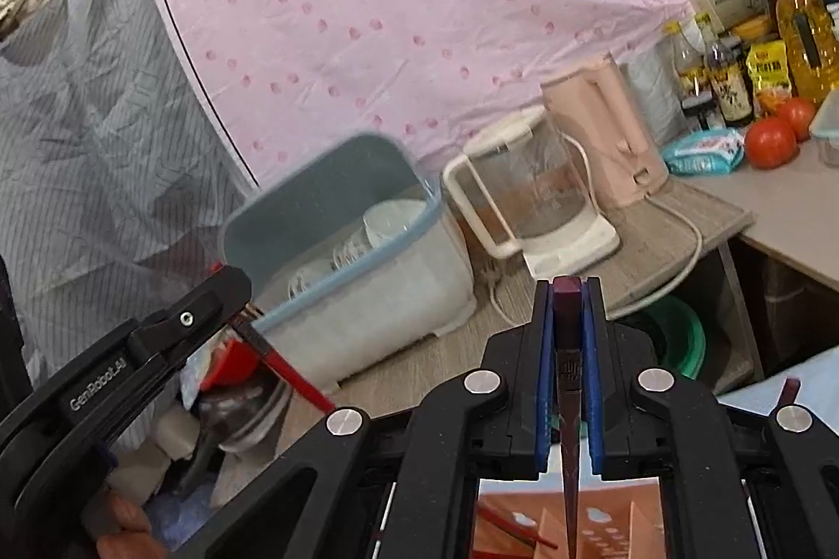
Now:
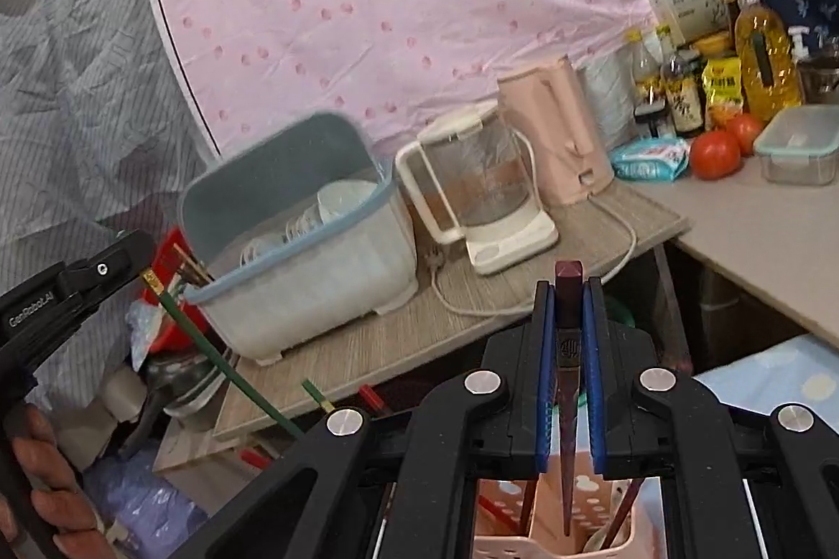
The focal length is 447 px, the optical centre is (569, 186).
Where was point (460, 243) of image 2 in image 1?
[517, 256]
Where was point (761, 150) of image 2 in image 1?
[818, 134]
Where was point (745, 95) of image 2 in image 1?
[792, 78]
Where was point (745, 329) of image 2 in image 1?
[812, 321]
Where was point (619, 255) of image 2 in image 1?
[686, 256]
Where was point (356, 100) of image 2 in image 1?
[395, 118]
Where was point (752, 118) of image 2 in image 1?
[802, 101]
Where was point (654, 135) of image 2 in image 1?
[705, 128]
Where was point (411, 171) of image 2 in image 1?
[461, 185]
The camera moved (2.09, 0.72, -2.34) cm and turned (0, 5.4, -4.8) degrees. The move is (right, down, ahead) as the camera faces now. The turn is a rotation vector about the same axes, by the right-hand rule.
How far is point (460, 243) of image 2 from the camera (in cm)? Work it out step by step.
In image 1: (517, 256)
Lens distortion: small
Corrected for the turn = (517, 256) rotated by (0, -5.4, 4.8) degrees = (468, 251)
Parallax in x = 468 - 460 = 8 px, too small to triangulate
Depth ≈ 76.8 cm
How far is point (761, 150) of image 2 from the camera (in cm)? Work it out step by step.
In image 1: (818, 134)
Lens distortion: too large to triangulate
Depth ≈ 63.3 cm
